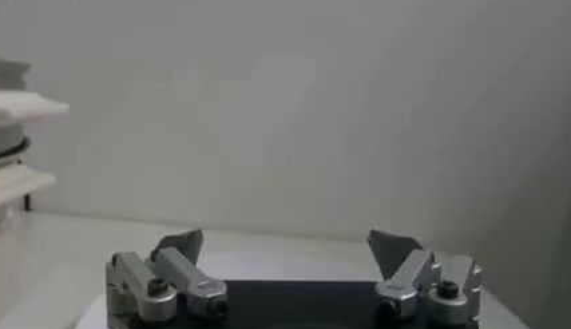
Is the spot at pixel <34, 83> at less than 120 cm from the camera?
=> Yes.
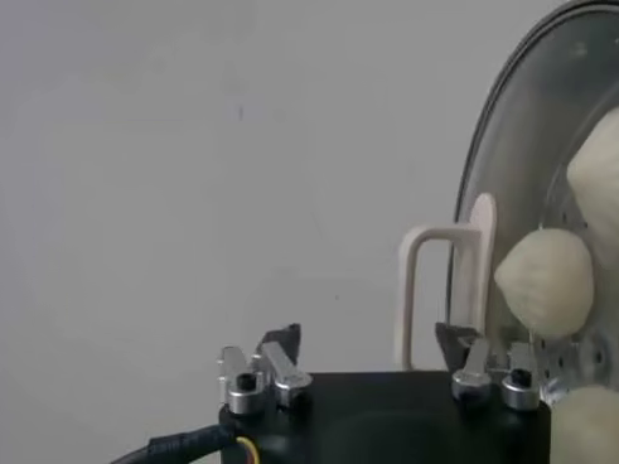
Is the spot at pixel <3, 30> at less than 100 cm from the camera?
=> Yes.
